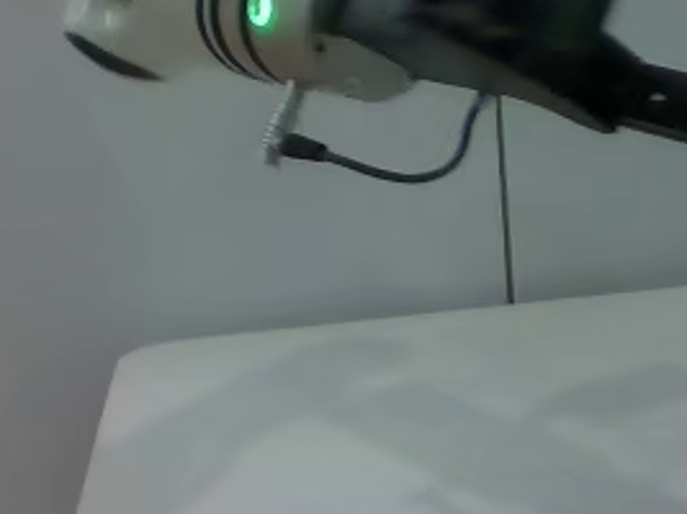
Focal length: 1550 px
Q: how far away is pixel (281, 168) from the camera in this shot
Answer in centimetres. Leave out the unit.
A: 81.0
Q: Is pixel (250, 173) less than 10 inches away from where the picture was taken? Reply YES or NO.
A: NO
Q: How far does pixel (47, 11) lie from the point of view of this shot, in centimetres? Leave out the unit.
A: 77.0
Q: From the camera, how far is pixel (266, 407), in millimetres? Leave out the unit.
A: 715
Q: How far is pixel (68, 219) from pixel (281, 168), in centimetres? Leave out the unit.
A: 11.1
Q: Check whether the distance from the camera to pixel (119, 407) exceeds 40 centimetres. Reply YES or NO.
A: YES
